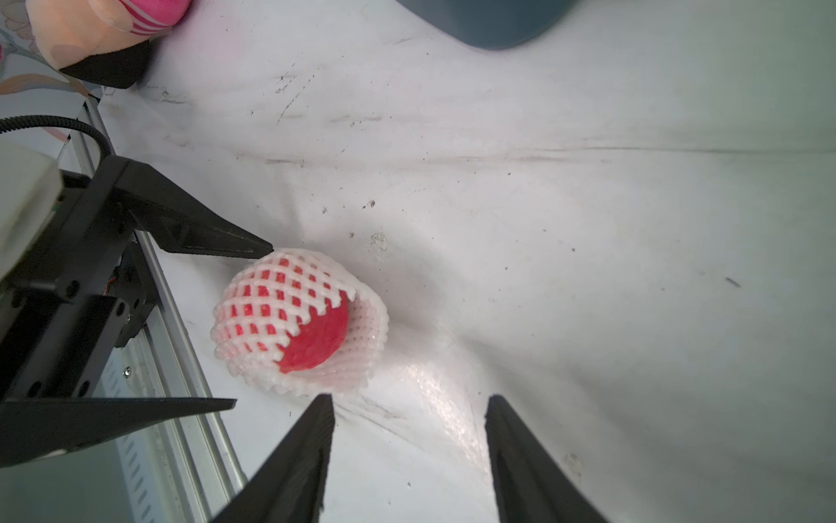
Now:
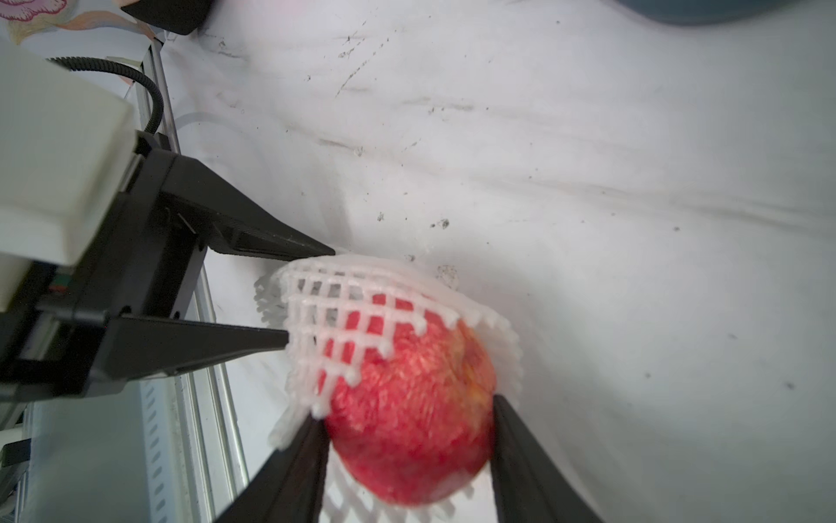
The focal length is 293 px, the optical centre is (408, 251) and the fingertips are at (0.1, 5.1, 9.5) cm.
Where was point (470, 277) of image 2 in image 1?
[394, 237]
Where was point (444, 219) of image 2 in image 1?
[371, 200]
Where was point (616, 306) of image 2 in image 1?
[484, 231]
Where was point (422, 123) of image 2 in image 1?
[346, 134]
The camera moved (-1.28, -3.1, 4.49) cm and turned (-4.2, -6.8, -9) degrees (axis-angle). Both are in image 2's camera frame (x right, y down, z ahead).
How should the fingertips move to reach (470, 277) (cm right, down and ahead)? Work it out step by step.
Same point in image 1: (394, 237)
Lens distortion: small
Without the rotation = (394, 237) rotated by (4.2, 6.8, 9) degrees = (433, 216)
Parallax in y = 216 - 277 = -61 px
Pixels from centre = 216 - 251 = -35 px
Depth = (focal length * move down - pixels from centre * move ahead) / parallax = (293 * (-3.1) - (-35) * 4.49) / (-61) = (-908.3 - (-157.15)) / (-61) = -751.15 / (-61) = 12.3 cm
Right of the camera = (x - centre x) * depth / focal length = (470 - 408) * 12.3 / 293 = 2.6 cm
Down from the camera = (y - centre y) * depth / focal length = (277 - 251) * 12.3 / 293 = 1.1 cm
Offset = (right, down, depth) - fingertips = (2.6, 1.1, 12.3) - (0.1, 5.1, 9.5) = (2.5, -4.0, 2.8) cm
Between the fingers? no
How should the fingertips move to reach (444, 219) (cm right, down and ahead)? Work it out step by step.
Same point in image 1: (371, 200)
Lens distortion: small, but non-square pixels can throw off triangulation
Depth ~ 14.0 cm
Right of the camera = (x - centre x) * depth / focal length = (444 - 408) * 14.0 / 293 = 1.7 cm
Down from the camera = (y - centre y) * depth / focal length = (219 - 251) * 14.0 / 293 = -1.5 cm
Offset = (right, down, depth) - fingertips = (1.7, -1.5, 14.0) - (0.1, 5.1, 9.5) = (1.6, -6.6, 4.5) cm
Between the fingers? no
